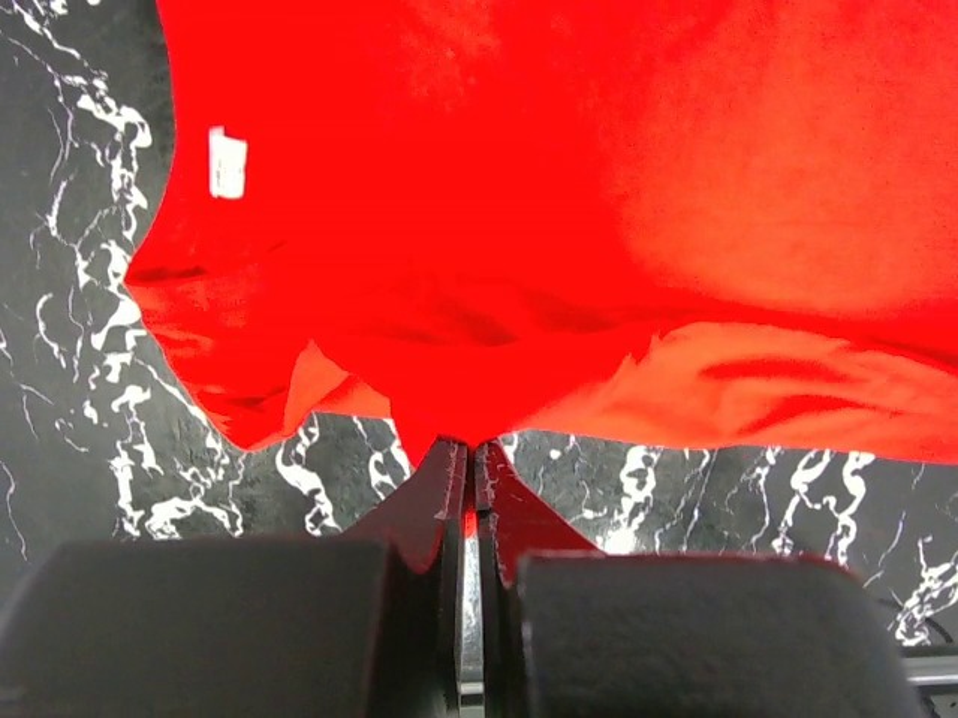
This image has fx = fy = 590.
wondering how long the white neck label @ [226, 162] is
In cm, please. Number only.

2.6

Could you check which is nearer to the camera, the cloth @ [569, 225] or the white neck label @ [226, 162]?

white neck label

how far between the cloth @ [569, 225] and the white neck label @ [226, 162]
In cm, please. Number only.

16.7

